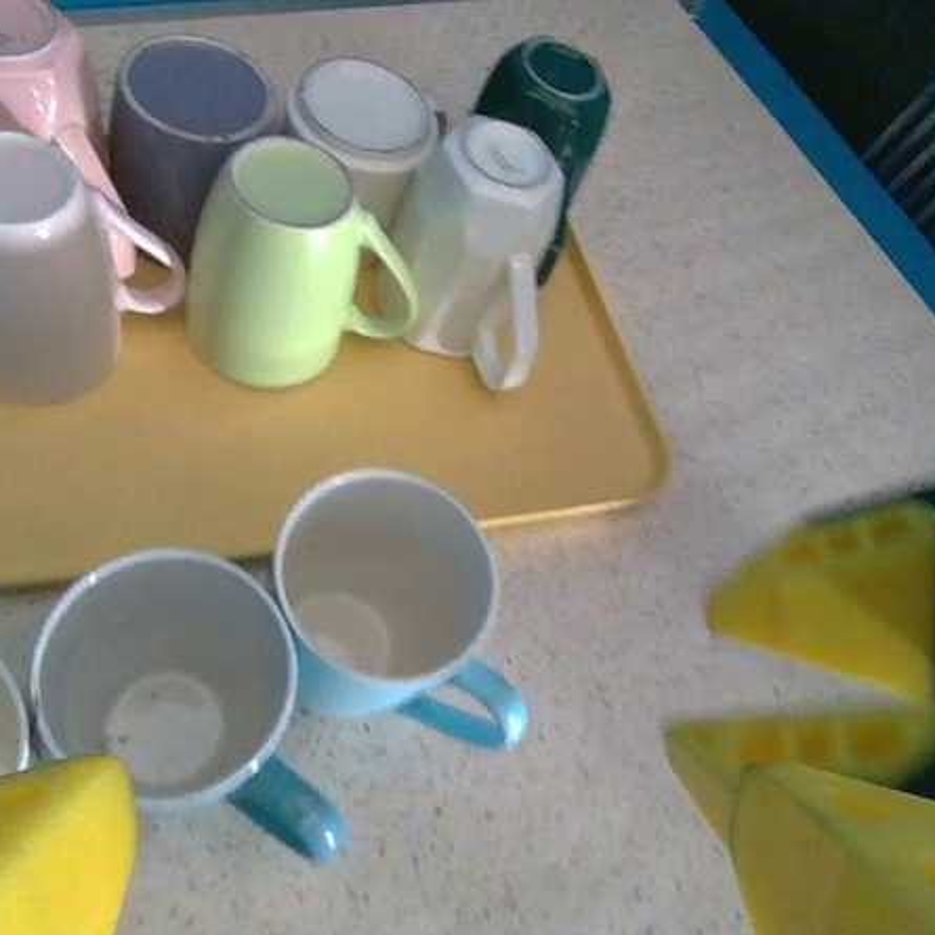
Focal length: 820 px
Suppose the yellow tray at <175, 456> gets nudged to the right in the picture; would it end up more centred? Answer: yes
Looking at a transparency of this image from its reverse side, is the lime-green mug at <282, 232> to the right or left? Answer: right
Rotating the picture 90 degrees counterclockwise, which would sit farther right, the pale blue-grey mug at <385, 566> or the white mug at <26, 288>? Answer: the pale blue-grey mug
